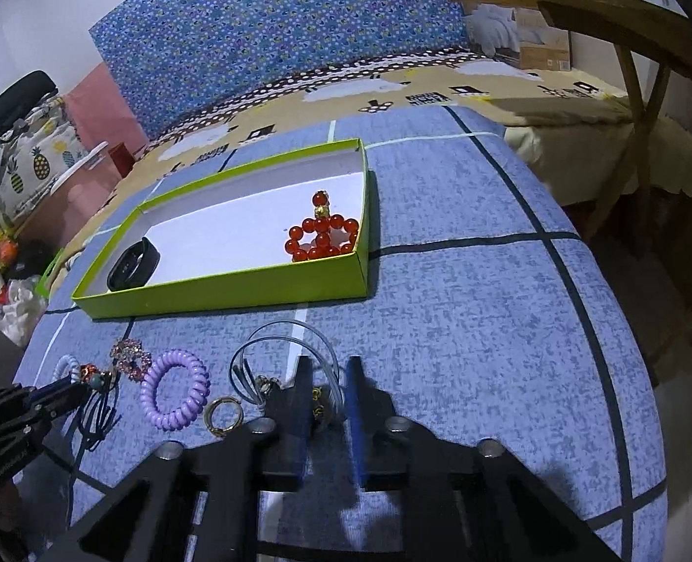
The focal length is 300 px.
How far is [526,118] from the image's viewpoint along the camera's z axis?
42.8 centimetres

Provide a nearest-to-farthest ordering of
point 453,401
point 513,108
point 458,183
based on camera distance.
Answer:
point 453,401 → point 458,183 → point 513,108

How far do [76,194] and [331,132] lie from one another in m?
1.036

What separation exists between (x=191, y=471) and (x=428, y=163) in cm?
26.9

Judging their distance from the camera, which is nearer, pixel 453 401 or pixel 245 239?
pixel 453 401

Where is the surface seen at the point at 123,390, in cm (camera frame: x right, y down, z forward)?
(-15.3, 7.5, 15.7)

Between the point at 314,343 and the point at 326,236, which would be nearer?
the point at 314,343

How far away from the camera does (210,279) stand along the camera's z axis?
0.161 m

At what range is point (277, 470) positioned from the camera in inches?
2.38

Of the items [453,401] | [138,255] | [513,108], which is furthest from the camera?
[513,108]

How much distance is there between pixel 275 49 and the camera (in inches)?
40.52

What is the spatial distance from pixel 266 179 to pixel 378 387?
8.89 inches

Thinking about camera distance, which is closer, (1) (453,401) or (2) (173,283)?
(1) (453,401)

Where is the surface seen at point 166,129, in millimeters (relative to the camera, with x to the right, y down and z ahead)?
(-904, -791, 1212)

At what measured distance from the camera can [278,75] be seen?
3.696 ft

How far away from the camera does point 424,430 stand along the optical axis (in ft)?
0.238

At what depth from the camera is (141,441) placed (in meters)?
0.130

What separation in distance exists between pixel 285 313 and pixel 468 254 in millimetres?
113

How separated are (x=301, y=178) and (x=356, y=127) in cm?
13.2

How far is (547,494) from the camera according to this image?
44 mm

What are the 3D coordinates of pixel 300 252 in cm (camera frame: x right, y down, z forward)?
(-2.8, -1.8, 18.7)

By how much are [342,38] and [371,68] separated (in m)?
0.240

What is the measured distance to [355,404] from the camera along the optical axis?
0.087 m
